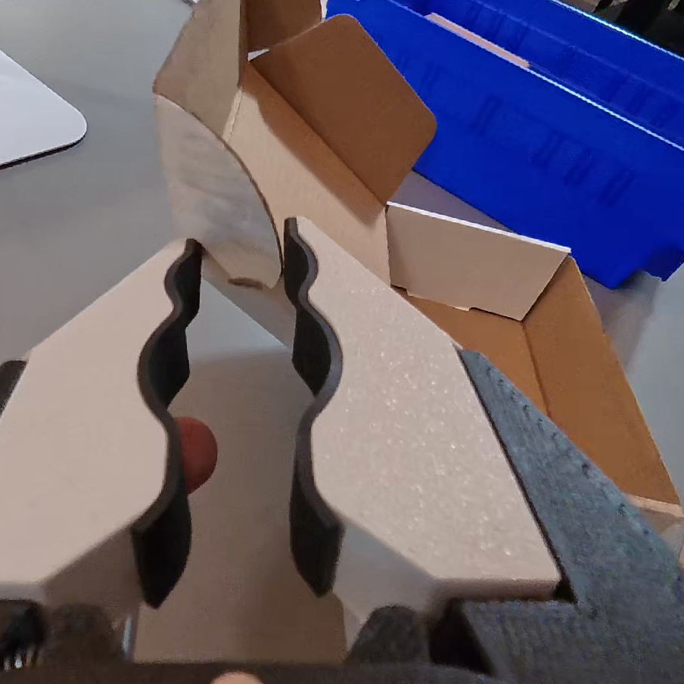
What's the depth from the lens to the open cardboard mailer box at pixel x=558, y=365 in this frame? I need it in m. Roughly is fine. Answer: around 0.33 m
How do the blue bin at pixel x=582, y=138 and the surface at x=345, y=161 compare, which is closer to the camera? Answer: the surface at x=345, y=161
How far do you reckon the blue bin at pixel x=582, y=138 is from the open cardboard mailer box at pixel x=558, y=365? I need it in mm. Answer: around 158 mm
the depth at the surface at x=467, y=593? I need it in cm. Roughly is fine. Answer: around 7 cm
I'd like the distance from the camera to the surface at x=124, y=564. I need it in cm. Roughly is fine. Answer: around 7 cm
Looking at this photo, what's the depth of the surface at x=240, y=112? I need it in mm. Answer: around 225 mm
